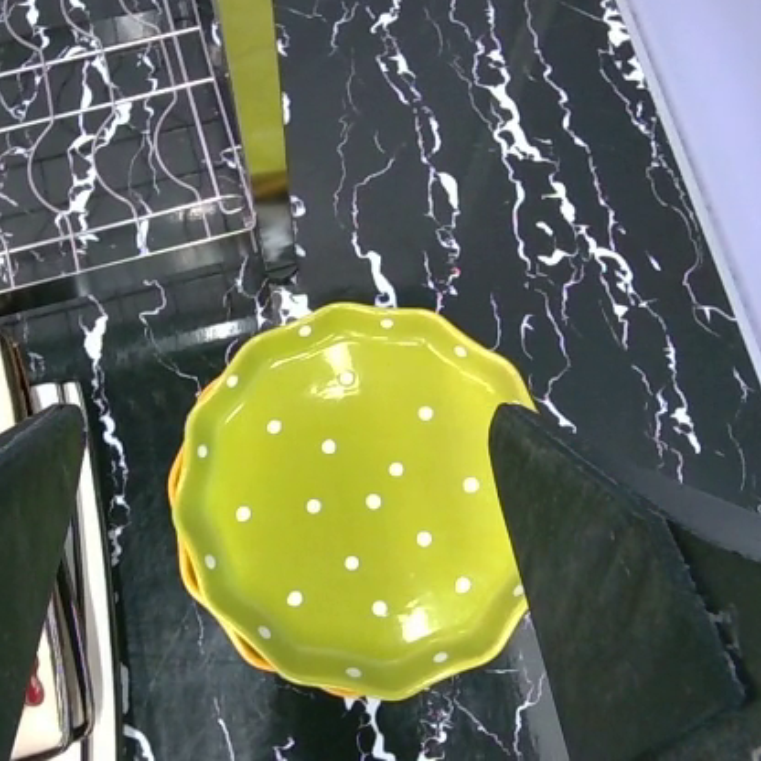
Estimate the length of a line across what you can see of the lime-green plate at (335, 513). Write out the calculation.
Real size ≈ 19.4 cm
Edges: (345, 693), (356, 305)
Size in the image = √((356 − 345)² + (693 − 305)²) = 388 px
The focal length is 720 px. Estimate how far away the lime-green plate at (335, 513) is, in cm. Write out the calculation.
Depth = focal length × real size / size in the image = 720 × 19.4 / 388 = 36.0 cm
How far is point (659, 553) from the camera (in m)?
0.081
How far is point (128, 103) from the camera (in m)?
0.489
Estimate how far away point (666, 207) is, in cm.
45.2
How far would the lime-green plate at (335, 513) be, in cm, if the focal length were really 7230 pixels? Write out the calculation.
Depth = focal length × real size / size in the image = 7230 × 19.4 / 388 = 361.5 cm
